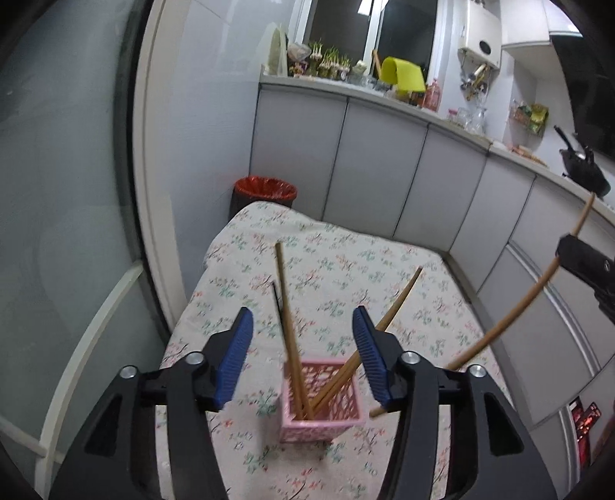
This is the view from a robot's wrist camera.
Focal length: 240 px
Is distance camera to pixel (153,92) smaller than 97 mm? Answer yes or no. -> no
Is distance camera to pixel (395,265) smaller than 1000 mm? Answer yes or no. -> yes
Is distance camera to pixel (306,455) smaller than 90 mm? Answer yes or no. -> no
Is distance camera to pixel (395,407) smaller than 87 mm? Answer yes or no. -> yes
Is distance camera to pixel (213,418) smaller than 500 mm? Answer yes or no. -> yes
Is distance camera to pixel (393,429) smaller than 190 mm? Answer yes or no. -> no
